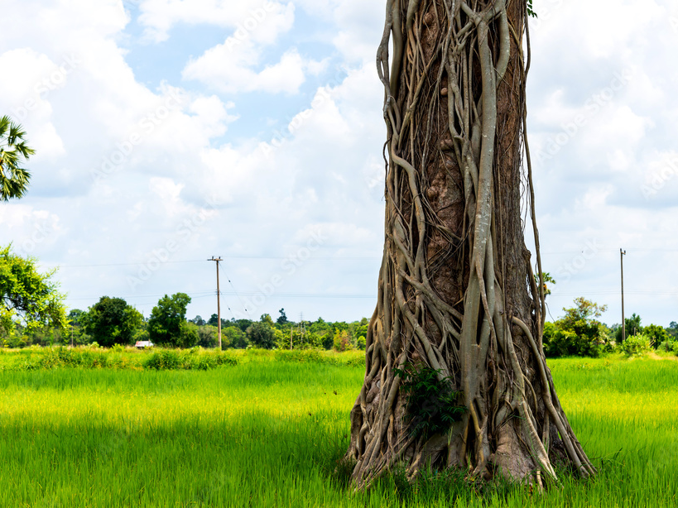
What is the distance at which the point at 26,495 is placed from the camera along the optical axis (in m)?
3.55

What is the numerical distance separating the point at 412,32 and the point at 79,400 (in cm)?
712

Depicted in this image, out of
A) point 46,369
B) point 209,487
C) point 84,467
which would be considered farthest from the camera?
point 46,369

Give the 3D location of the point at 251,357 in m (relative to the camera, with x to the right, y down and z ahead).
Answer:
(-2.96, 3.50, 18.62)

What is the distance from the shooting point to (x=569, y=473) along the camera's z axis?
358 centimetres

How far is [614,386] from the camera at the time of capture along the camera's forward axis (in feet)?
32.7

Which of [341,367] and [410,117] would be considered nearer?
[410,117]

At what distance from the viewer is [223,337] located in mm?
65653

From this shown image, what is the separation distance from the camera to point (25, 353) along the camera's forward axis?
70.7 feet

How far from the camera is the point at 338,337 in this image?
41209 mm

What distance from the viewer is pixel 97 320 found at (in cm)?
4518

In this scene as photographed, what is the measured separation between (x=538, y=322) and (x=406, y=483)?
1.47 meters

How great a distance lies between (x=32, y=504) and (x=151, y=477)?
689 millimetres

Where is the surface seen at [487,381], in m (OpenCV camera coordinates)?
(0.96, 0.83, 3.50)

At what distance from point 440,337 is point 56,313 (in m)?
22.9

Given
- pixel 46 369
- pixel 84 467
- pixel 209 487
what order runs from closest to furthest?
pixel 209 487 → pixel 84 467 → pixel 46 369

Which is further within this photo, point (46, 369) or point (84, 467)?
point (46, 369)

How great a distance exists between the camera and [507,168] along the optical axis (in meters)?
3.81

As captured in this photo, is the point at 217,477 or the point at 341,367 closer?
the point at 217,477

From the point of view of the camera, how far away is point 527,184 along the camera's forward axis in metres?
3.98

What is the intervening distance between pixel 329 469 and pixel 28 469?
2229 millimetres

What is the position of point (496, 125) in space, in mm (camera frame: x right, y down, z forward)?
(1087, -888, 3733)

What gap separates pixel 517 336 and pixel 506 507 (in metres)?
1.16
